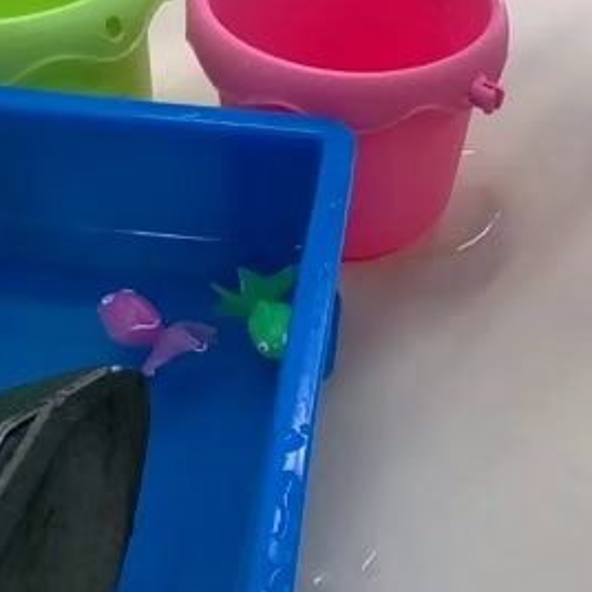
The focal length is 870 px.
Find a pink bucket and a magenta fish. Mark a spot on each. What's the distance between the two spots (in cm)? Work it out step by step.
Pink bucket: at (363, 25), depth: about 34.8 cm
Magenta fish: at (133, 323), depth: about 28.2 cm
Offset in the image plane: about 14.1 cm
Depth offset = 34.8 - 28.2 = 6.6 cm
Straight-line distance = sqrt(offset in the image plane^2 + depth offset^2) = sqrt(14.1^2 + 6.6^2) = 15.6 cm
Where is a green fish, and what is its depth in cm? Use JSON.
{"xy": [261, 294], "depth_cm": 28.6}
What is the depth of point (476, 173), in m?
0.381
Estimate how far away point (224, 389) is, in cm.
27.8
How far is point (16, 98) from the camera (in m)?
0.264
